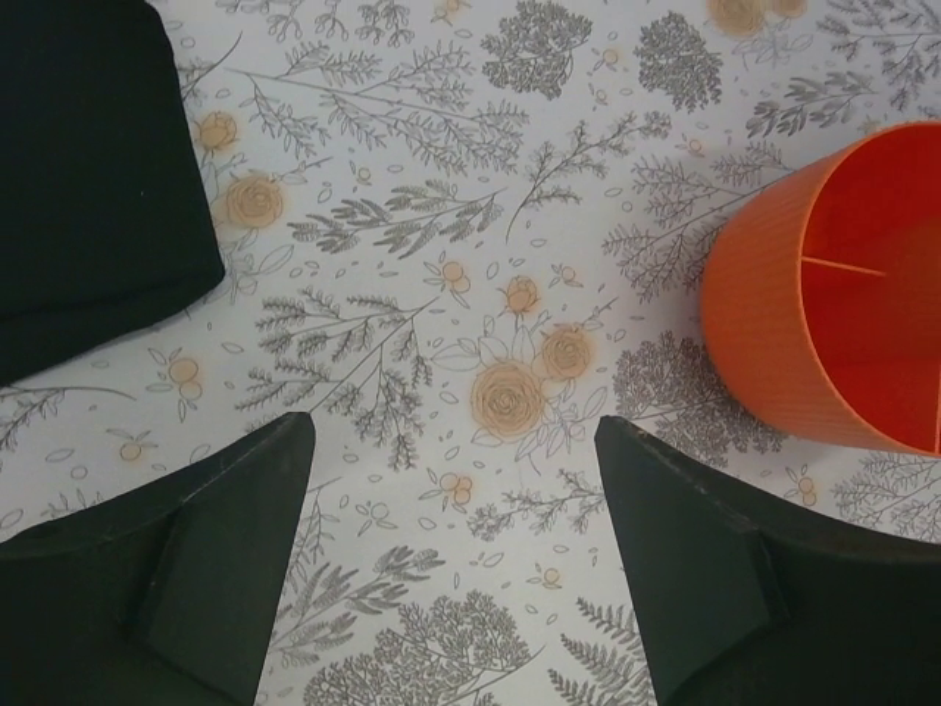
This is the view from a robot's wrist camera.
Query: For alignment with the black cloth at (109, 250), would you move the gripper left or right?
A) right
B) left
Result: B) left
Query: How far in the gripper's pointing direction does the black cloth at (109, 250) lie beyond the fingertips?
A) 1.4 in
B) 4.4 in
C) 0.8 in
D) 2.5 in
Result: B) 4.4 in
